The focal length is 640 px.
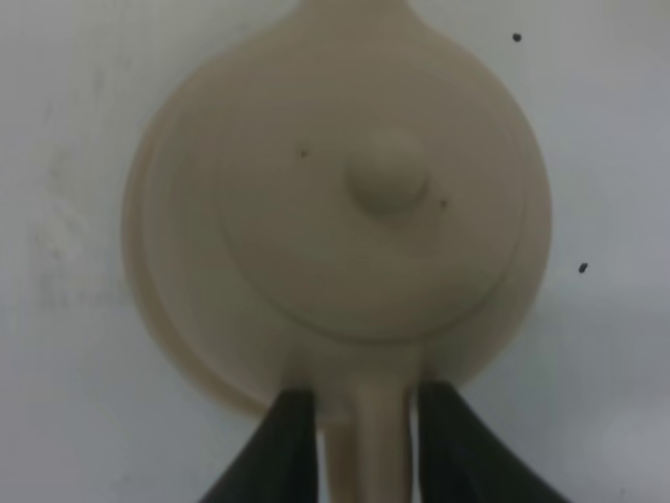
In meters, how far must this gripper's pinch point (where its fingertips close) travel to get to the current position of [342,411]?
0.028

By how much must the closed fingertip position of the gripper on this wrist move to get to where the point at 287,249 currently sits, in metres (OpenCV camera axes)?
(-0.015, -0.030, 0.036)

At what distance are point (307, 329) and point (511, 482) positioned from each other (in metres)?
0.074

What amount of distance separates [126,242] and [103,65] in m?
0.051

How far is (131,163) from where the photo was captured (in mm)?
177

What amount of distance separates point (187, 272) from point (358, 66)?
0.232ft

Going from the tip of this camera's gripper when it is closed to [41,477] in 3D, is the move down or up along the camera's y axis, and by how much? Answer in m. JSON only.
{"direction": "down", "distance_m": 0.030}

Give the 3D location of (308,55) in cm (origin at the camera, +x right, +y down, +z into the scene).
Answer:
(-0.8, -5.2, 17.0)

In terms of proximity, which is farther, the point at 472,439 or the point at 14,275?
the point at 14,275

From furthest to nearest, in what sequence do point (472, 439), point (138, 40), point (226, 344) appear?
point (138, 40), point (226, 344), point (472, 439)

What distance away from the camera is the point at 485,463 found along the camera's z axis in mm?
87

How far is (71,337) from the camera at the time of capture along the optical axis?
0.568 ft

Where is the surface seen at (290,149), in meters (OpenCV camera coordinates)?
(-0.012, -0.026, 0.162)

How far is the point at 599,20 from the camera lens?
0.204 metres

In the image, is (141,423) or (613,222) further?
(613,222)

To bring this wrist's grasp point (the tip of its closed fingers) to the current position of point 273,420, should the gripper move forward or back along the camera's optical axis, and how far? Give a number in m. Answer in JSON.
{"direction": "back", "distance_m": 0.019}

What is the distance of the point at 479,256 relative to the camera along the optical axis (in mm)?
171

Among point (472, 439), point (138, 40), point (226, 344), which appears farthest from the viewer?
point (138, 40)

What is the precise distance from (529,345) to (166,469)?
4.35 inches

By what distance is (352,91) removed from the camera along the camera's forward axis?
0.168 meters

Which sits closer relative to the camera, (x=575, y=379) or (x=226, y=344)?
(x=226, y=344)

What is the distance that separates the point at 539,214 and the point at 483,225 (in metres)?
0.026

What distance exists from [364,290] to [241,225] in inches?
1.35

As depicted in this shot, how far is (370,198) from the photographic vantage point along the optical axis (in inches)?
6.39

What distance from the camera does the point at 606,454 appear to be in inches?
7.72

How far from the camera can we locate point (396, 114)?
170 mm

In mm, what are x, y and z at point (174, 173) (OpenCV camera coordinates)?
(-42, -20, 163)
